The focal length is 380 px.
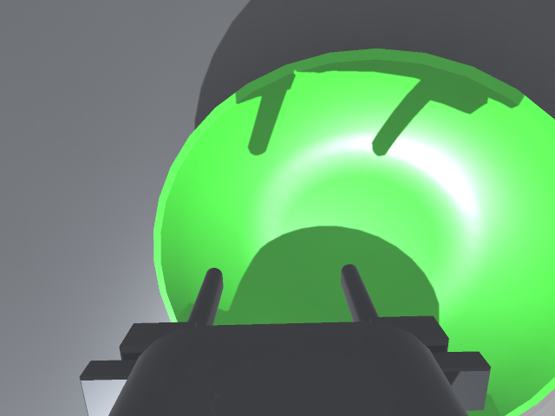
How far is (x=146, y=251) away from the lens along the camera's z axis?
0.192 metres

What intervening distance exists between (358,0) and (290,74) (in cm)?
4.7

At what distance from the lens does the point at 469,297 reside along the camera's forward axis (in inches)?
6.19

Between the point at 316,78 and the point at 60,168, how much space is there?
0.455ft

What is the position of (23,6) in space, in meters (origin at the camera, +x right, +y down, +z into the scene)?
(-0.111, -0.088, 0.164)

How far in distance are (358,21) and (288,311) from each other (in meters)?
0.128

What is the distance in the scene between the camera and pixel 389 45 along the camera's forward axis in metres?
0.140

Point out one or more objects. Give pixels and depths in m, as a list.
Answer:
- bowl (377,201): 0.156 m

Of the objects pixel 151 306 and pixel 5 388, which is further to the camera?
pixel 5 388

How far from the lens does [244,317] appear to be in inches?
6.95

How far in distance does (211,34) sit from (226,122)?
4.6 centimetres

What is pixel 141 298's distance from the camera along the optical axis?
0.666 ft

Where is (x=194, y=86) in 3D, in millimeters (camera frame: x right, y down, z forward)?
(-35, -52, 160)

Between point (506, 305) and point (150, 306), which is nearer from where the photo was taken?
point (506, 305)

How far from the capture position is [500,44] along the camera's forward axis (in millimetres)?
133

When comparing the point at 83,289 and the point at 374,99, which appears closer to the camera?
the point at 374,99

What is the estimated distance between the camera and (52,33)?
16.5 centimetres

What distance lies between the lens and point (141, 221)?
0.614 ft
